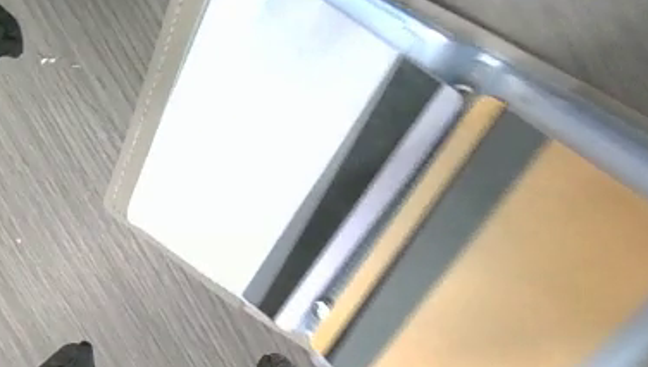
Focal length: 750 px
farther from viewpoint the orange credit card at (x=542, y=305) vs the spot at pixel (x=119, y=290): spot at pixel (x=119, y=290)
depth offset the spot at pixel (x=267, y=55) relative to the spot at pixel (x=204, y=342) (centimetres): -4.9
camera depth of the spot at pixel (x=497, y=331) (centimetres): 18.6
